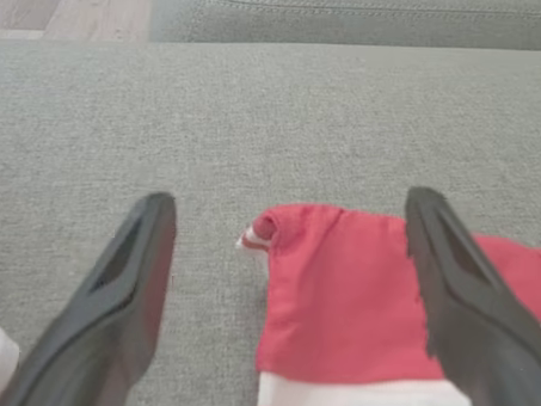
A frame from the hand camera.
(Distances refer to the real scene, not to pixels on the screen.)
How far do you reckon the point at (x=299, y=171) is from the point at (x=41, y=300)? approx. 11.7 centimetres
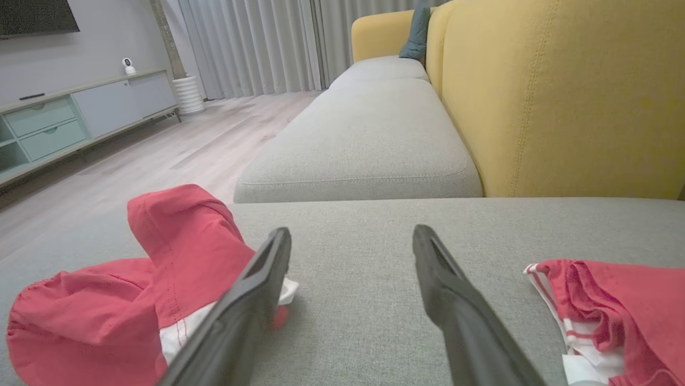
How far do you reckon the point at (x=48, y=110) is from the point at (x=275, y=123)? approx. 146.1 centimetres
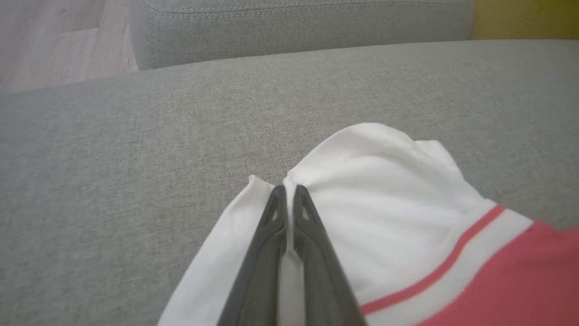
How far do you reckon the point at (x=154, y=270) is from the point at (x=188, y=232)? approx. 1.9 centimetres
